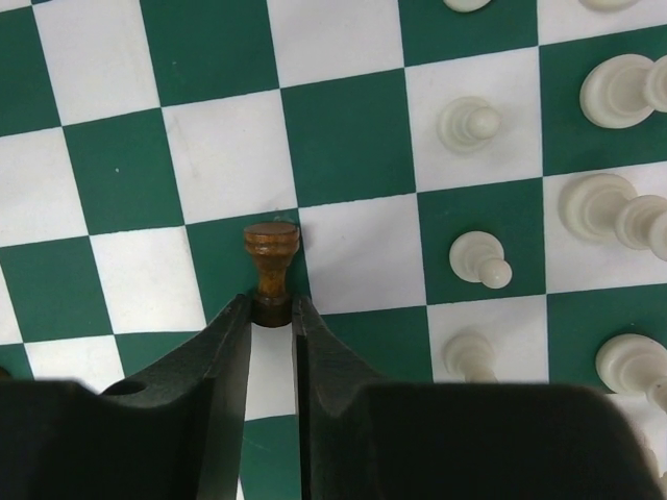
**What depth would a depth sensor at the camera report for the surface at (187, 328)?**
Approx. 15.3cm.

**How much distance lies between the brown pawn seen at (272, 261) and the surface at (244, 191), point to point?**
Approx. 2.6cm.

**How far away from the viewer does the surface at (498, 210) sit?**
Approx. 14.2cm.

**What is the direct line distance between the surface at (541, 236) and the surface at (454, 108)?**
Approx. 4.8cm.

